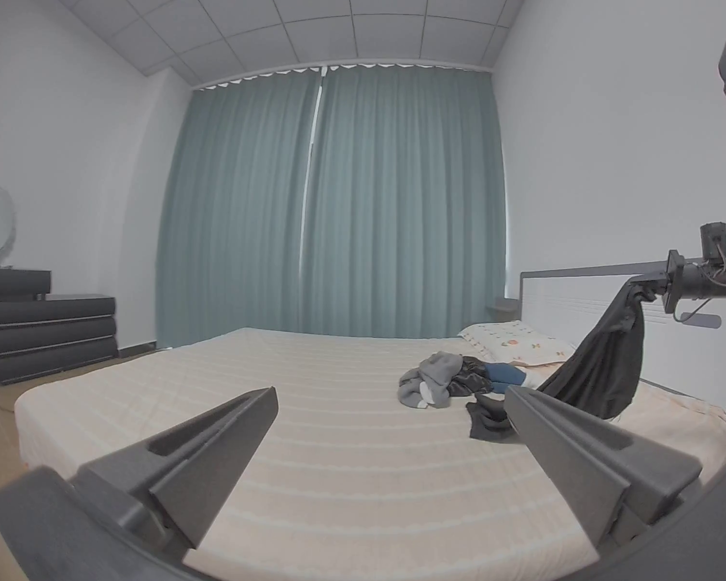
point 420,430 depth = 58.5 cm
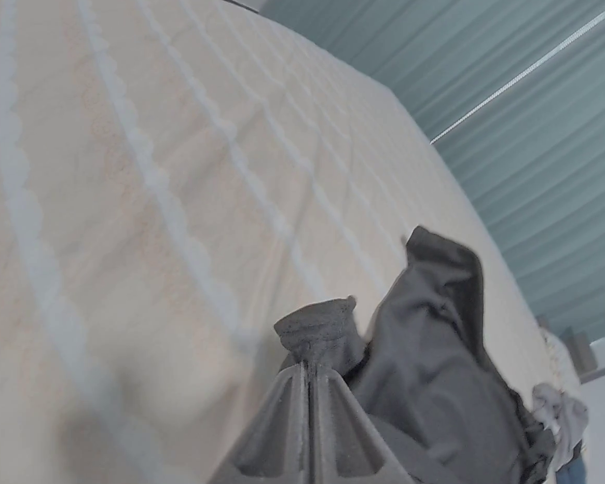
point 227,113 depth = 22.0 cm
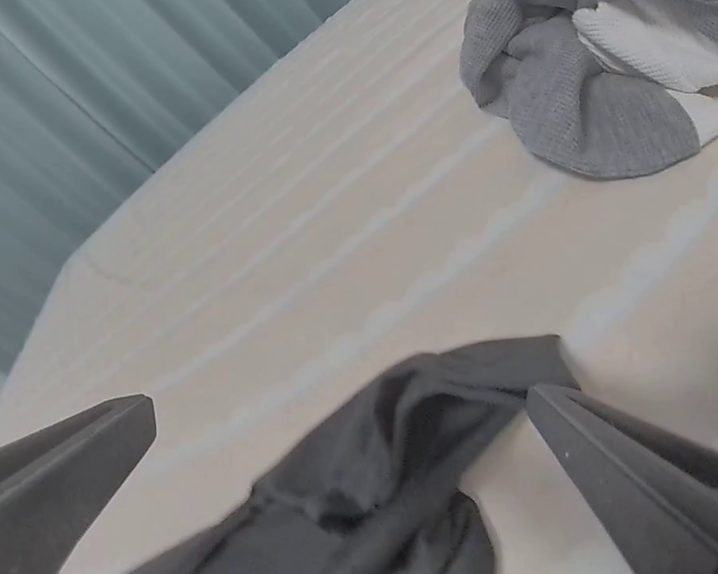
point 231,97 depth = 120.9 cm
